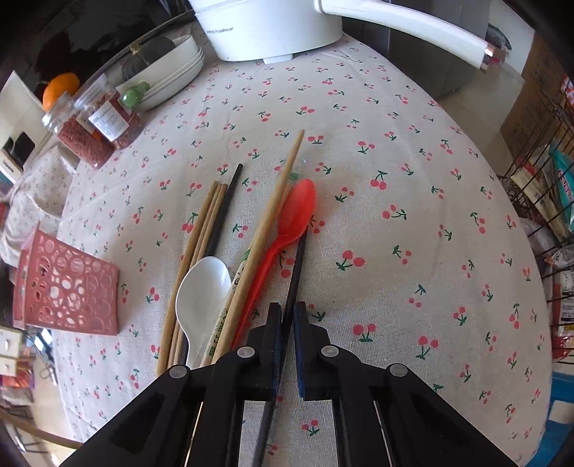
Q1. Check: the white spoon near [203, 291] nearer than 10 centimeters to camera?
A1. nope

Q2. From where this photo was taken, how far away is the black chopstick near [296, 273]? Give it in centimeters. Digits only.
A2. 13.5

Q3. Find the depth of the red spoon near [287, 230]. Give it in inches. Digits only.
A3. 5.5

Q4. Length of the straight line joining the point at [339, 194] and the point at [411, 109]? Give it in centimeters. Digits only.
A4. 14.1

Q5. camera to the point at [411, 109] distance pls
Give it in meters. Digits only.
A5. 0.166

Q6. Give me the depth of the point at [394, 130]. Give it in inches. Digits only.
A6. 6.3

